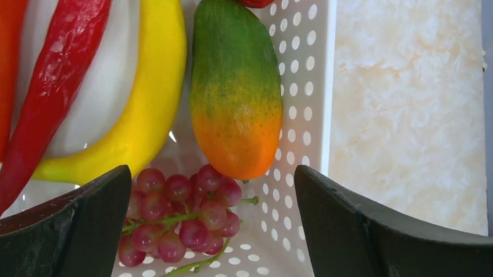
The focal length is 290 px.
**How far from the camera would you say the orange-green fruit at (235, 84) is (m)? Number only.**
0.172

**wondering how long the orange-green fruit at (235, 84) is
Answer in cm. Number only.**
11.3

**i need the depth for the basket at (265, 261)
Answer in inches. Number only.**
7.8

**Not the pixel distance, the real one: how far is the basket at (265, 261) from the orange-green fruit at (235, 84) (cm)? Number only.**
12.0

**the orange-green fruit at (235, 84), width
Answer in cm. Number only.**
5.7

